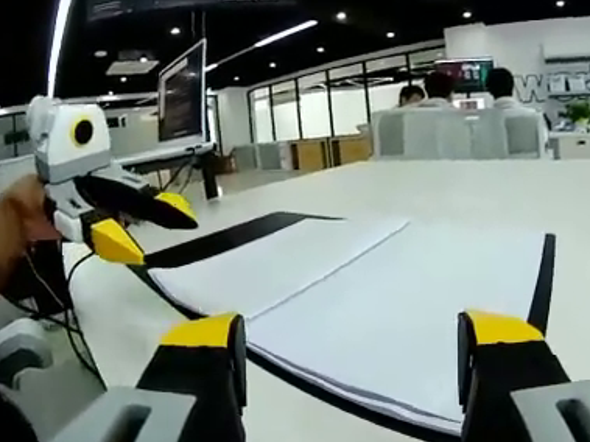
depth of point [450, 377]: 15.9 centimetres
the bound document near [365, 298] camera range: 27.1 centimetres
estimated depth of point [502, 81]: 172.8 centimetres
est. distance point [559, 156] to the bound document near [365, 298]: 268.0 centimetres
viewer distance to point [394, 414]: 14.5 centimetres
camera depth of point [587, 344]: 13.7 centimetres
